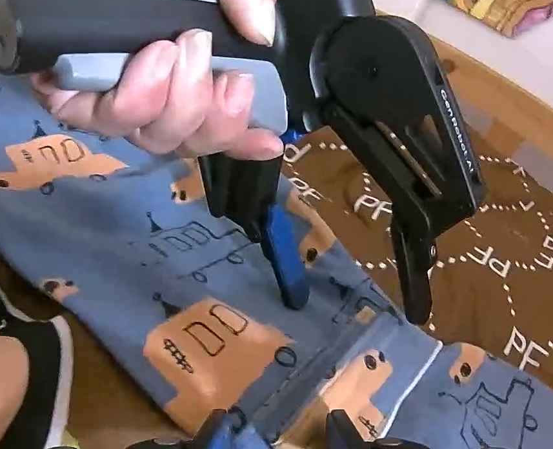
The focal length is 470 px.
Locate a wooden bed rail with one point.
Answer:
(532, 119)

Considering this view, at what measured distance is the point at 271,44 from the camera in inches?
6.64

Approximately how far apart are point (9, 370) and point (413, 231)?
0.16m

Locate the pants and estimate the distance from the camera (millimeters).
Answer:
[120, 222], 261 millimeters

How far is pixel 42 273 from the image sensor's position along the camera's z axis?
0.628 feet

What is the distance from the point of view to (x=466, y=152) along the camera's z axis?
17.2 cm

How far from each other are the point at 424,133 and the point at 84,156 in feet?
0.69

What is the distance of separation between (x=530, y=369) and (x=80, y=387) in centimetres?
27.2

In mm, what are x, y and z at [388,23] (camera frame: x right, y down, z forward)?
(41, -77, 168)

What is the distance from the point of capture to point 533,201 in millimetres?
498

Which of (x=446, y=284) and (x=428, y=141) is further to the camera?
(x=446, y=284)

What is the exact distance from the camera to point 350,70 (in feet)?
0.60

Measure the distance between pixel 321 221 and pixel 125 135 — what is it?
167 millimetres

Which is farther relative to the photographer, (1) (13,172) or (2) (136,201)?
(2) (136,201)

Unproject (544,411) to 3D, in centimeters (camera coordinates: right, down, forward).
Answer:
(14.7, 9.6, 21.9)

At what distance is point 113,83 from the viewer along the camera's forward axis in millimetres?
140

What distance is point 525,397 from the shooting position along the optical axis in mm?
225

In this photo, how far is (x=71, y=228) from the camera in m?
0.24

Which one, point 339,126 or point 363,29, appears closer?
point 363,29
